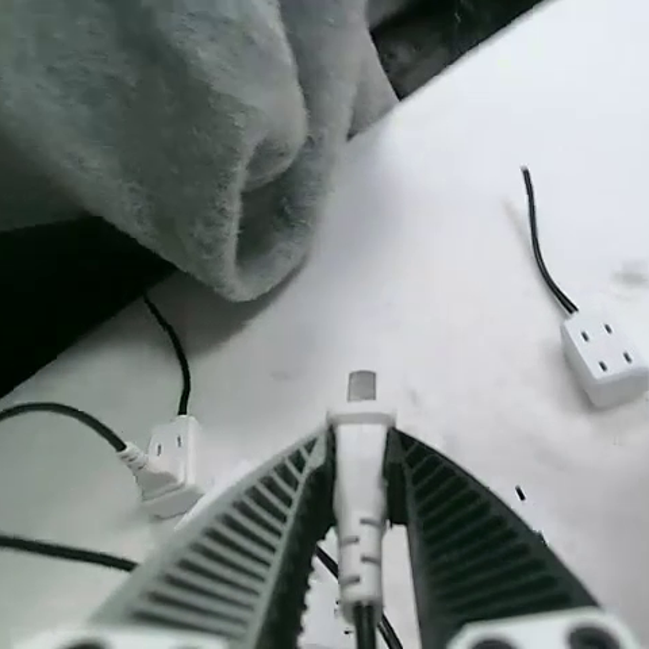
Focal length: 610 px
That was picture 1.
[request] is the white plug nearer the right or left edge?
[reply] Right.
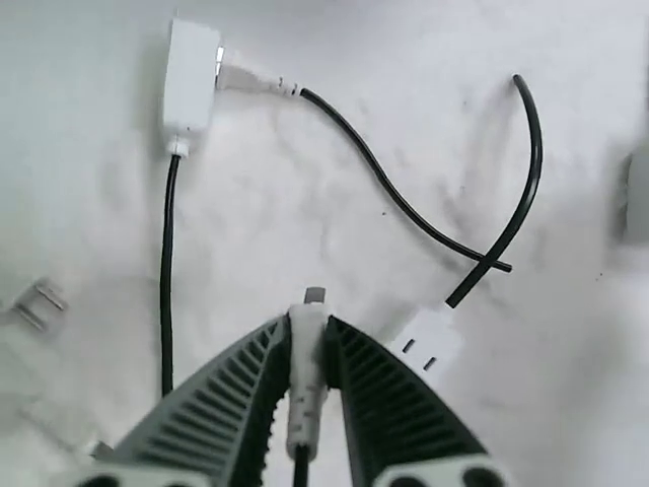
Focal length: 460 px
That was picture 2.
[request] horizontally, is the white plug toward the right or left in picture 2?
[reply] Left.
